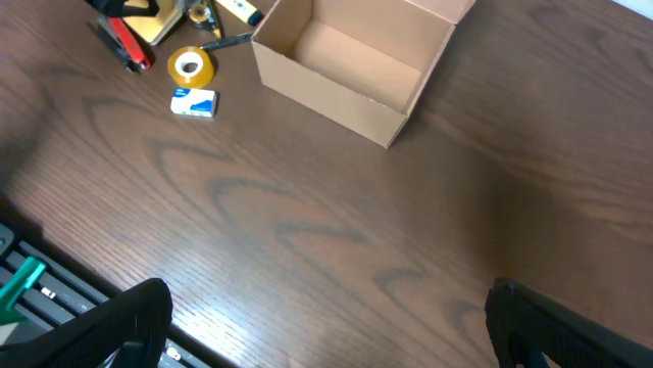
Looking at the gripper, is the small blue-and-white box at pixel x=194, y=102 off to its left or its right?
left
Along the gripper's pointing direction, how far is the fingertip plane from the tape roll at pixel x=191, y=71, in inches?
15.6 in
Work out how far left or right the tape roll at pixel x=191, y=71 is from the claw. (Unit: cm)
left 18.3 cm
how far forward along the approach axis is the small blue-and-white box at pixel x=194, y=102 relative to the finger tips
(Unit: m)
0.358 m
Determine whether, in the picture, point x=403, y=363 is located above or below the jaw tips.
below
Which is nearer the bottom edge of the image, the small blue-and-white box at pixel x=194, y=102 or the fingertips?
the fingertips
